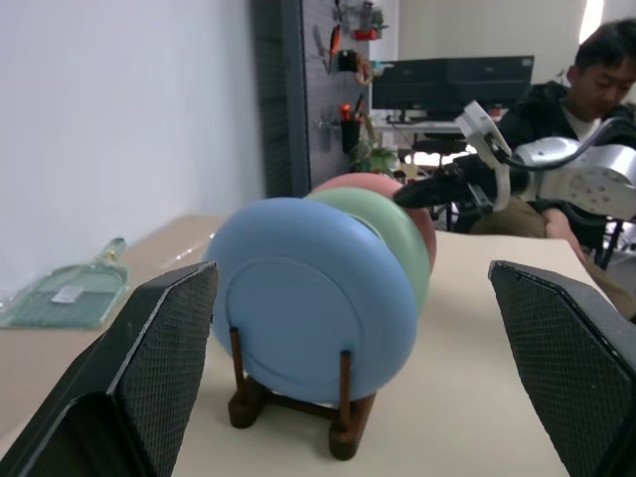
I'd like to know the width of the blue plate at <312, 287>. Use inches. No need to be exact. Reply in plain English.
7 in wide.
